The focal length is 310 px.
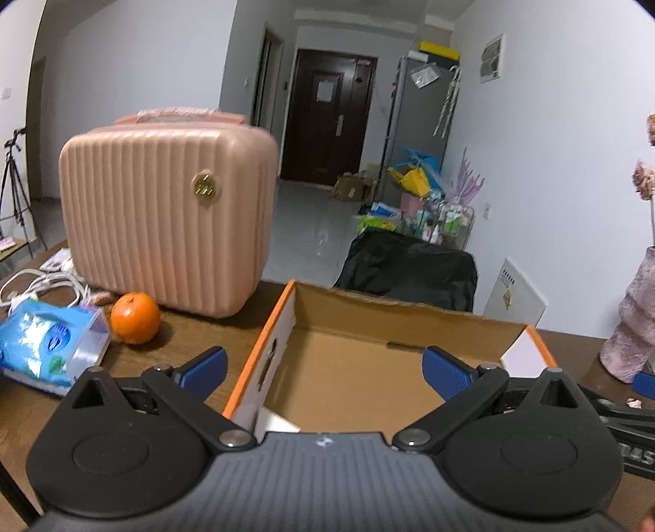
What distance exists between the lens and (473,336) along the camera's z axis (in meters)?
0.371

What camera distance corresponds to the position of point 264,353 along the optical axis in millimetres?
270

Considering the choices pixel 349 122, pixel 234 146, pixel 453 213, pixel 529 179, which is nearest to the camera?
pixel 234 146

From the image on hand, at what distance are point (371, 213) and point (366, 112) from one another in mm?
2221

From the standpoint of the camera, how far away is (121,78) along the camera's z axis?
1998mm

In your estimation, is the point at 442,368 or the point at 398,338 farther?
the point at 398,338

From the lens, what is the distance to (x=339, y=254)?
2.603 metres

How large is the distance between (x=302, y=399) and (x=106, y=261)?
12.48 inches

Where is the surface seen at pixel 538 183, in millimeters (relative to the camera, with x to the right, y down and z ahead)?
(932, -396, 1070)

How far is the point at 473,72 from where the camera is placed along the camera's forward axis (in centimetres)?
185.8

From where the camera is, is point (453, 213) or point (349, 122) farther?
point (349, 122)

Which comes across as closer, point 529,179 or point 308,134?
point 529,179

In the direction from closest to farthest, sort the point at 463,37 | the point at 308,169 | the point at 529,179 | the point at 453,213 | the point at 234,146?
the point at 234,146, the point at 529,179, the point at 453,213, the point at 463,37, the point at 308,169

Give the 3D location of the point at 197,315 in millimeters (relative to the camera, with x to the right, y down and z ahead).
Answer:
(-173, 56, 387)

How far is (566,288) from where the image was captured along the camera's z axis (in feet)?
2.697

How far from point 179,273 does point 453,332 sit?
13.86 inches

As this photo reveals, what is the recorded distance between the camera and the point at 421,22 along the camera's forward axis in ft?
8.814

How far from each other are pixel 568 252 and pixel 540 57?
996 mm

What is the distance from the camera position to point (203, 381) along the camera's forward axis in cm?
11.2

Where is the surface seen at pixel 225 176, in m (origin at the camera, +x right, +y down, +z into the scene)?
(-0.100, -0.097, 0.284)

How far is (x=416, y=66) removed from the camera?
2.216 meters

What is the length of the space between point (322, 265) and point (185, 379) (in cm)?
227.9

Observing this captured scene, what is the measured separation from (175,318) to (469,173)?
82.55 inches
